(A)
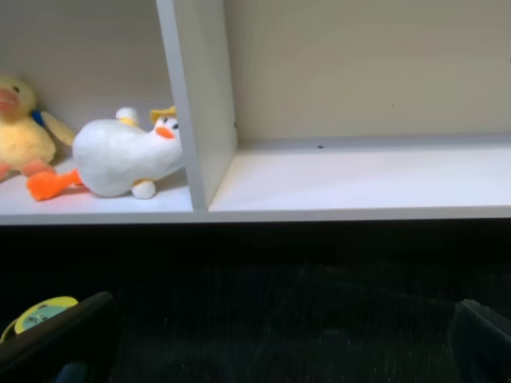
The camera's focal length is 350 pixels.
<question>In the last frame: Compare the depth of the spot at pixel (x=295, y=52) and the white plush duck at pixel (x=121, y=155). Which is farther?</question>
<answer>the spot at pixel (x=295, y=52)</answer>
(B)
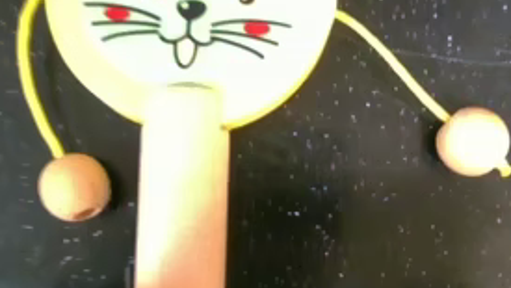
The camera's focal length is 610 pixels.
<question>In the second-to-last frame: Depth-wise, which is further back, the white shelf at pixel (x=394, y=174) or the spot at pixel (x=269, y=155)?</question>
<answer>the spot at pixel (x=269, y=155)</answer>
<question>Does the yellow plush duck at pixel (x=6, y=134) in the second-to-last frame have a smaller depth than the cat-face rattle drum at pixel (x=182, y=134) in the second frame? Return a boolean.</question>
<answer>false</answer>
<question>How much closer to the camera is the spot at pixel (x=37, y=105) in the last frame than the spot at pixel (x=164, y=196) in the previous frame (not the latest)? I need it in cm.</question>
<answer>24 cm</answer>
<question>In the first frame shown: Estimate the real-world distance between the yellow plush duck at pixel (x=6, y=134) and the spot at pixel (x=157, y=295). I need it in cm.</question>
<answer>about 27 cm</answer>
